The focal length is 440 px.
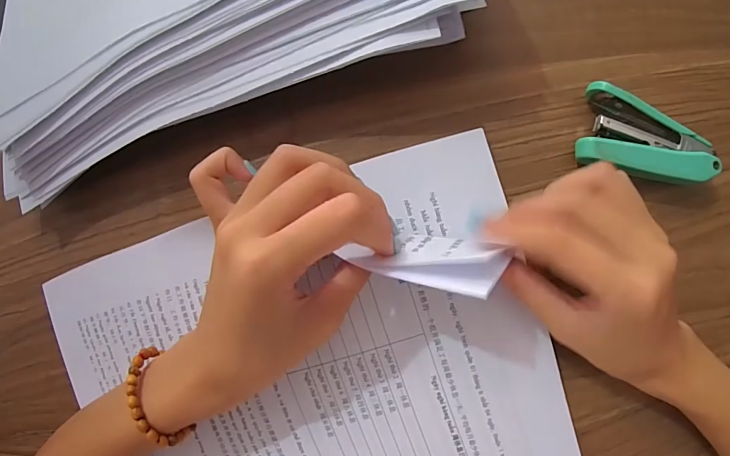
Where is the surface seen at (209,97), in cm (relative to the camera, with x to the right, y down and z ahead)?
(-8.2, -6.5, 20.8)

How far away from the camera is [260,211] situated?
0.168 m

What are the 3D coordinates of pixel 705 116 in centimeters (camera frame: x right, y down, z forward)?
(21.5, -7.5, 21.3)

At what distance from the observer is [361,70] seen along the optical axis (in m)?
0.233

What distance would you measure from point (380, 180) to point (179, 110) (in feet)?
0.374

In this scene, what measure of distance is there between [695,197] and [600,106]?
84 mm

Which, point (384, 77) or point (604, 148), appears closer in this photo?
point (604, 148)

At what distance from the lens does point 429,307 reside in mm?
214

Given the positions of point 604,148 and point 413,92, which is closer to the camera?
point 604,148

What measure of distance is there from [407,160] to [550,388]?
14.1cm

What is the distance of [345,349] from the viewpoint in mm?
216

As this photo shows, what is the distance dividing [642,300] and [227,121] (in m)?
0.225

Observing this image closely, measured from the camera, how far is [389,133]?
0.230 metres

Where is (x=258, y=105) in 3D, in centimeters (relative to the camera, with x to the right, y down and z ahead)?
(-6.2, -6.8, 23.5)

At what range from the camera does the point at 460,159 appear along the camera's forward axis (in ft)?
0.715

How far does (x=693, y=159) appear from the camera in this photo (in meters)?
0.193

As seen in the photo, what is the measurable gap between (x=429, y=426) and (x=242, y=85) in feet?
0.640

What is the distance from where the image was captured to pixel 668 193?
0.699 feet

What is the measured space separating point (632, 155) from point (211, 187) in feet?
0.687

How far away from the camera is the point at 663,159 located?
0.195 metres
